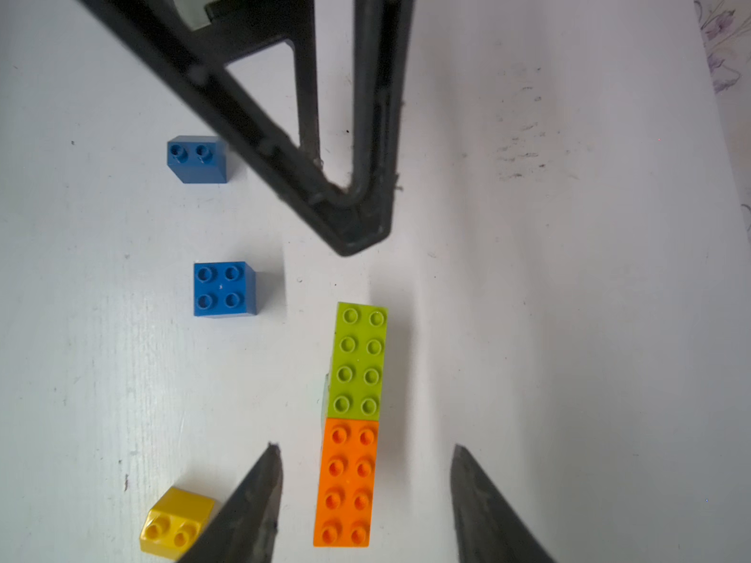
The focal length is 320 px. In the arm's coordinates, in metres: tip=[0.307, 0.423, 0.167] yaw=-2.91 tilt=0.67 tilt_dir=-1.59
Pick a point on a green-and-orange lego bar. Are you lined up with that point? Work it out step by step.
Green-and-orange lego bar: pixel (355, 374)
Going straight down, the gripper lands at: (329, 407)
Error right in the image ≈ 0.016 m
Error up in the image ≈ 0.017 m
Image right, in the arm's axes = (cos(yaw), sin(yaw)) = (cos(-2.91), sin(-2.91)) = (-0.973, -0.230)
Image up, in the arm's axes = (-sin(yaw), cos(yaw)) = (0.230, -0.973)
Move = error right × image right + error up × image up = 0.016 × (-0.973, -0.230) + 0.017 × (0.230, -0.973) = (-0.012, -0.020) m
Target = tip + move = (0.307, 0.423) + (-0.012, -0.020) = (0.295, 0.403) m
Distance to move = √((-0.012)² + (-0.020)²) = 0.023 m
Lined up (within 0.02 m)? 0.023 ≥ 0.02, so no
